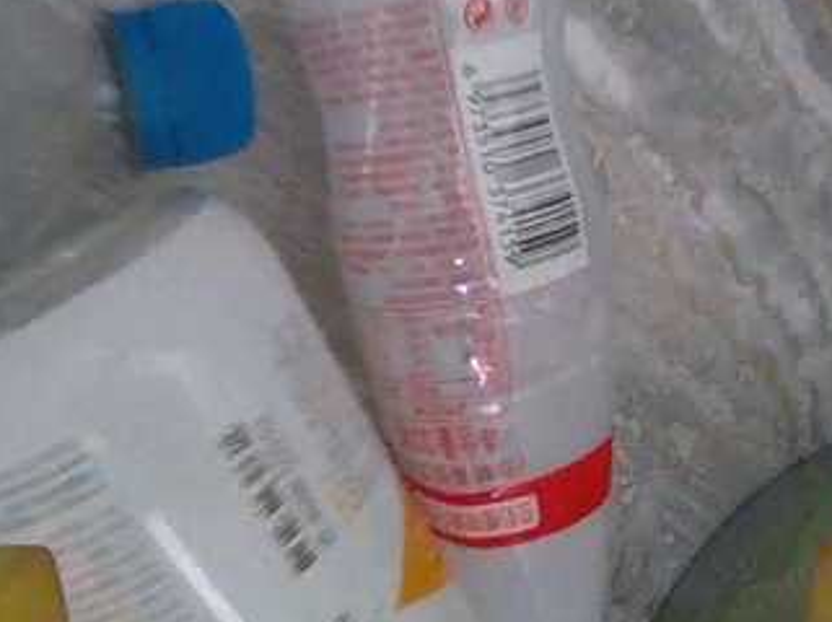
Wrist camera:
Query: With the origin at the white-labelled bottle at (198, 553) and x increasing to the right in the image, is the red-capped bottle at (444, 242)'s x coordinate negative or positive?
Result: positive
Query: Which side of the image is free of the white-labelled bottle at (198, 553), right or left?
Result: right
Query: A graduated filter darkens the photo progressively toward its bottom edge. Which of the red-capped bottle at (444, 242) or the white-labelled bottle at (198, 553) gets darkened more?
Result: the white-labelled bottle
